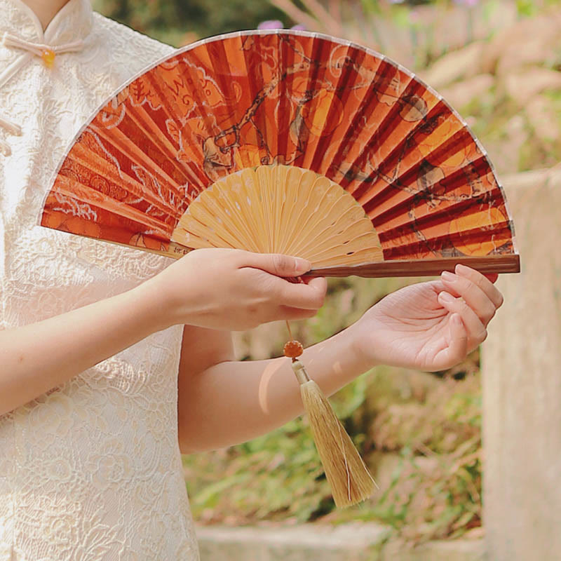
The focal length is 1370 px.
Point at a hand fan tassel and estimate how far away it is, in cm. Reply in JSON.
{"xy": [332, 438], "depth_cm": 96.1}
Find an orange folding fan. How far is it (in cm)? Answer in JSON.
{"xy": [289, 174], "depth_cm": 98.9}
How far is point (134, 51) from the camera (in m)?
1.058
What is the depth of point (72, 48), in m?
1.007
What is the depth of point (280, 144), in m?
0.989
